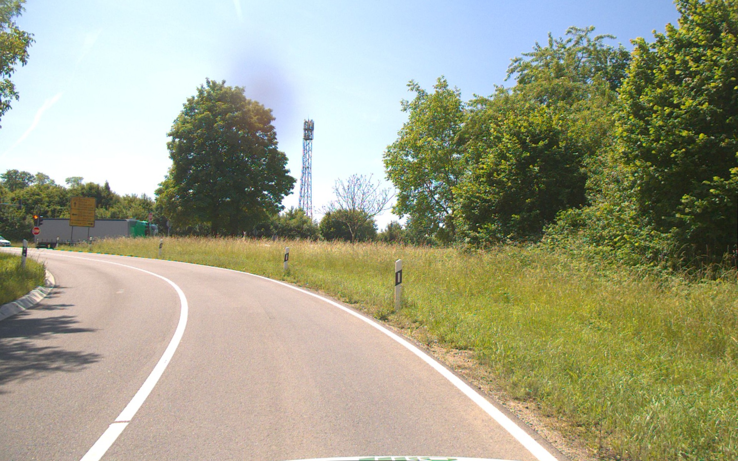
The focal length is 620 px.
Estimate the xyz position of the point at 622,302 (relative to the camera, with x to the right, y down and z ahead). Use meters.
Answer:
(3.83, 1.12, 9.62)

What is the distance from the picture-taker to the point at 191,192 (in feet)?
191

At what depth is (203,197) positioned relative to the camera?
5215 centimetres

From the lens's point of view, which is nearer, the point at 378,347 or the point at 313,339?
the point at 378,347

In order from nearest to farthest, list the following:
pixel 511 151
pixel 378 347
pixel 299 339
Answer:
pixel 378 347, pixel 299 339, pixel 511 151

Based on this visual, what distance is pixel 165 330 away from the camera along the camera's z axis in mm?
9370

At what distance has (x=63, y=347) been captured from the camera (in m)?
8.12

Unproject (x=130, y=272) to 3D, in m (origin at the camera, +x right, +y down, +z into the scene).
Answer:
(-8.93, 1.58, 22.67)

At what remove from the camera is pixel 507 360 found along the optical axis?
715 centimetres

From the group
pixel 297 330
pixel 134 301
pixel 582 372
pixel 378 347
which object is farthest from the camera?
pixel 134 301

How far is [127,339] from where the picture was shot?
865cm

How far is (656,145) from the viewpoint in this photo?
11911 mm

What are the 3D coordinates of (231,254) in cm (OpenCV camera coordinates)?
(-775, 142, 3362)

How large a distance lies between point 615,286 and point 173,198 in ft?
158

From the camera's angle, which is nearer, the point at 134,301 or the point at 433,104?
the point at 134,301

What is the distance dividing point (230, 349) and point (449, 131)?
80.3ft

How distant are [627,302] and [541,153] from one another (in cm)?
1181

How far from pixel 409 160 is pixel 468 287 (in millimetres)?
16252

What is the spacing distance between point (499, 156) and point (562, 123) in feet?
8.17

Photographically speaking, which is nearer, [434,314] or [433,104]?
[434,314]

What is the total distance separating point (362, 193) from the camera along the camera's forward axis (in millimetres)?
37463

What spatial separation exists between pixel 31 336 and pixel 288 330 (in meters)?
3.68

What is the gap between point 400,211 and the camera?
31592 millimetres
